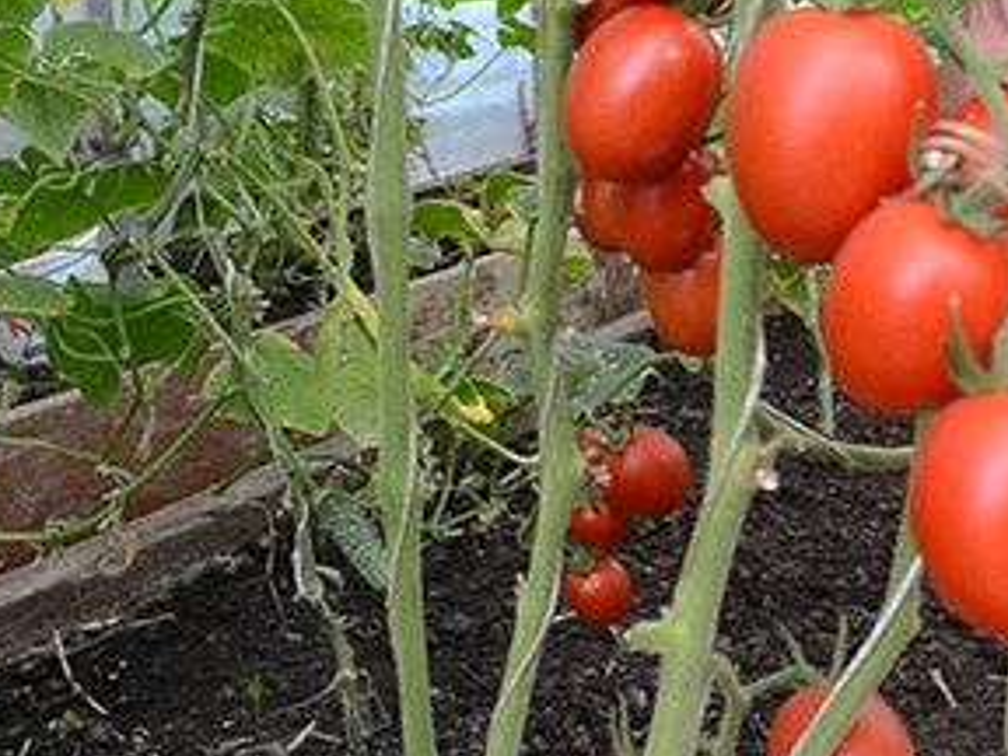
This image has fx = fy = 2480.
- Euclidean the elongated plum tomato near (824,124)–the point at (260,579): 1.202 meters
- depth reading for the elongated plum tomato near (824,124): 0.629 meters
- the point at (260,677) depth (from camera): 1.584 meters
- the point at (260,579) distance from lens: 1.733 meters
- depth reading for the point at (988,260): 0.618 meters
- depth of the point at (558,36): 0.784 meters
